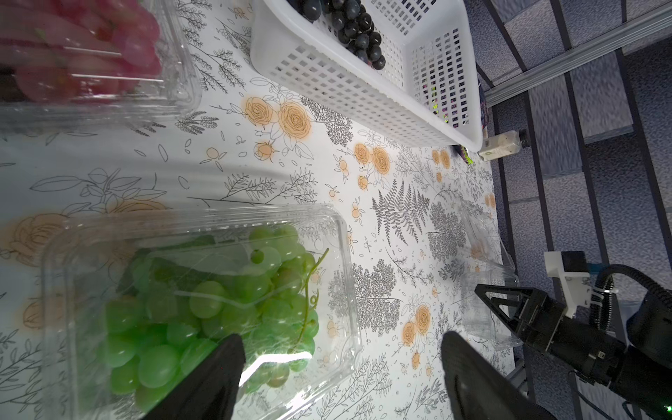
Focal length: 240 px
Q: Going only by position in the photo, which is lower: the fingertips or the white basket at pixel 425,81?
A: the fingertips
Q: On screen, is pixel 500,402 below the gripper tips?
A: yes
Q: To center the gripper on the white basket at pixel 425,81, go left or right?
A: right
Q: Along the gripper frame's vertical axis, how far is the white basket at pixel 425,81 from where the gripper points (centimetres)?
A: 8.8 cm up
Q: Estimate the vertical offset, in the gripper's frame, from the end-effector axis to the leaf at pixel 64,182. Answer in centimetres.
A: 3.5 cm up
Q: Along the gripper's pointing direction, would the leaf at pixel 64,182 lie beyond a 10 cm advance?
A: no
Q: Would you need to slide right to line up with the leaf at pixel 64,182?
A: no
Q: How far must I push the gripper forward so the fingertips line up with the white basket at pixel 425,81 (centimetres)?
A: 39.8 cm
